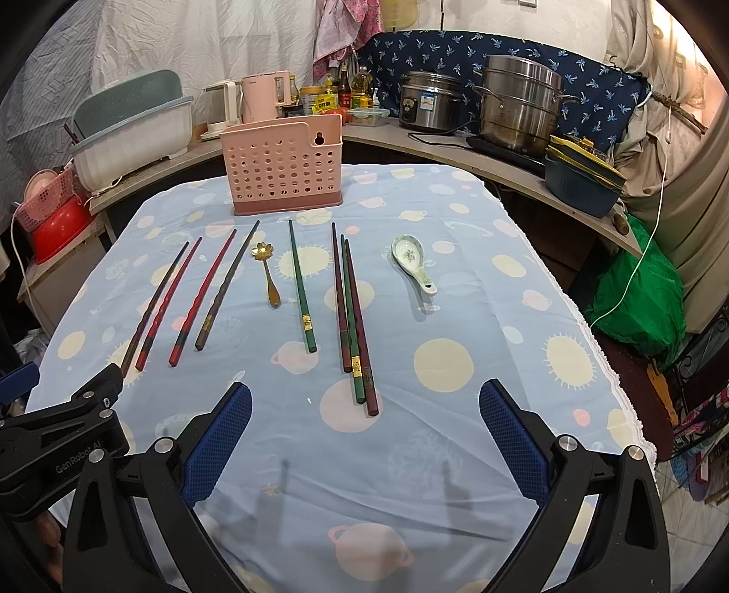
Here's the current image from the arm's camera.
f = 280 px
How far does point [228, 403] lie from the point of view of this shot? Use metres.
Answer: 0.090 m
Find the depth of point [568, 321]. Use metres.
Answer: 0.263 m
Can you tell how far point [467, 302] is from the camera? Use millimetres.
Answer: 279 mm
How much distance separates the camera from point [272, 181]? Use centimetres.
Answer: 39.1 cm
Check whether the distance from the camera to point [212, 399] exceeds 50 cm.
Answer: Nope
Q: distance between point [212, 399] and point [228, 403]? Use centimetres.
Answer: 13.9 cm
